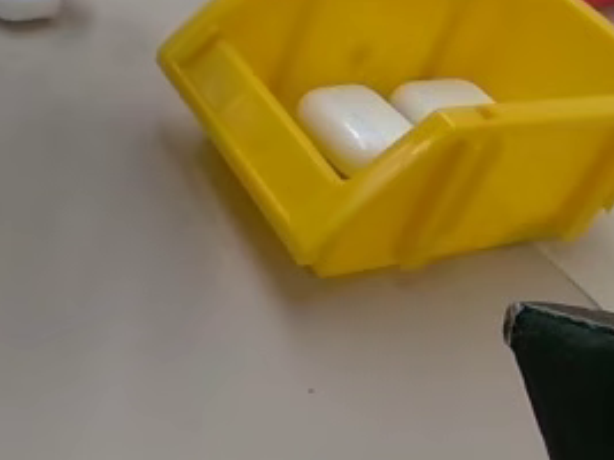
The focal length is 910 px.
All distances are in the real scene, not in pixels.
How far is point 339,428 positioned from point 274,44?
0.511ft

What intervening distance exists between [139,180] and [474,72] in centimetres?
17.9

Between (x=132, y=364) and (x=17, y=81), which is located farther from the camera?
(x=17, y=81)

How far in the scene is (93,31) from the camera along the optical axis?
391 mm

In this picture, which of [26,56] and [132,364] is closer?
[132,364]

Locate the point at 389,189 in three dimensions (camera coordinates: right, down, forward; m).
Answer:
(0.024, -0.012, 0.281)

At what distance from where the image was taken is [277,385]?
0.278 metres

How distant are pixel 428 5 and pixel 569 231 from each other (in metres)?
0.110

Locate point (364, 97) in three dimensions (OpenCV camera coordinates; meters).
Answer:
(0.022, -0.052, 0.371)

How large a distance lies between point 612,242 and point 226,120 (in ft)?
0.609

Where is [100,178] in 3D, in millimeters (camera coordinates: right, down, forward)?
(-74, -18, 320)

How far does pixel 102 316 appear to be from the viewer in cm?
27.3

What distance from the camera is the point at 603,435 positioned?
0.087 metres

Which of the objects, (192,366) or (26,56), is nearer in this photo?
(192,366)

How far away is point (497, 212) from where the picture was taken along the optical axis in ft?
1.094

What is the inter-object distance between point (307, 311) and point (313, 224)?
0.120 ft

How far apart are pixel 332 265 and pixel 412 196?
0.109 ft

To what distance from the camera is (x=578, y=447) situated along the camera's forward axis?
93mm

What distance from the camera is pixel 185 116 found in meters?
0.365

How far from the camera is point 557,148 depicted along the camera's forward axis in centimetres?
31.8

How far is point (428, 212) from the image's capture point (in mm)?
301
